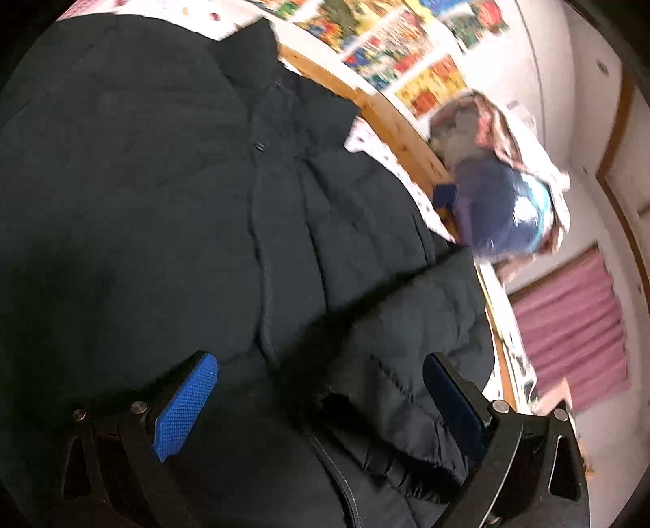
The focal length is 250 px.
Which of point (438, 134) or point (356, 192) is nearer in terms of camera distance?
point (356, 192)

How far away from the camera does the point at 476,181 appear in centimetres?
47.2

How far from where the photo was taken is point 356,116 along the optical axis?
0.29 m

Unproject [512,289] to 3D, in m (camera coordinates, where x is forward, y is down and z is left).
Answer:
(2.162, 0.081, -2.096)

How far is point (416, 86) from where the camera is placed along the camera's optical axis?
0.81 m

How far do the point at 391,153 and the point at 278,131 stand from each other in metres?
0.38

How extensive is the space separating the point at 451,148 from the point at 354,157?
46.9cm

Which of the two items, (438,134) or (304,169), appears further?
(438,134)

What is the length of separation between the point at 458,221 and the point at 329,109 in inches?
16.76

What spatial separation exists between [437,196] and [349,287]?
50.1cm

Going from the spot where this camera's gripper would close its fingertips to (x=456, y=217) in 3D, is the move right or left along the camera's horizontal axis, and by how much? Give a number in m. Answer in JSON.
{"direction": "right", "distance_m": 0.329}

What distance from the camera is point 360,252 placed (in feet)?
0.74

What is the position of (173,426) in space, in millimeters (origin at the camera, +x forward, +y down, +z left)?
(64, 49, 50)

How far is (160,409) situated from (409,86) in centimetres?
125.7

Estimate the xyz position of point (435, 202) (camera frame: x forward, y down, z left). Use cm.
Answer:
(56.4, -20.1, -28.8)

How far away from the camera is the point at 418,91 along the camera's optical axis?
83.8 cm

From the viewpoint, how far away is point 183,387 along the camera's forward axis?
77mm

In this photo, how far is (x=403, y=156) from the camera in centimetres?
70.1

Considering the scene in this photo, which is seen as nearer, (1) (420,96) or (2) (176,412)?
(2) (176,412)

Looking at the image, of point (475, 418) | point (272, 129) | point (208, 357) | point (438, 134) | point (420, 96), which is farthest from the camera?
point (420, 96)

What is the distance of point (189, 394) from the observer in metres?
0.08

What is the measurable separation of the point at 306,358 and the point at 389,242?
0.551 ft

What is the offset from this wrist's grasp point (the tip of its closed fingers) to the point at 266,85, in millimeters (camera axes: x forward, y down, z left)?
(60, -231, 54)

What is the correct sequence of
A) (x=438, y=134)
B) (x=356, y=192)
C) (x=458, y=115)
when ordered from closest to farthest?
(x=356, y=192), (x=458, y=115), (x=438, y=134)

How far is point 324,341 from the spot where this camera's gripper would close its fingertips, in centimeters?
3.1

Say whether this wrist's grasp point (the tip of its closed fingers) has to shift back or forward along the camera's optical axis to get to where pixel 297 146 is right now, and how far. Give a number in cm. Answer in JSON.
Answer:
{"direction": "forward", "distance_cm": 9.6}

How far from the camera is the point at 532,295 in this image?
1.93m
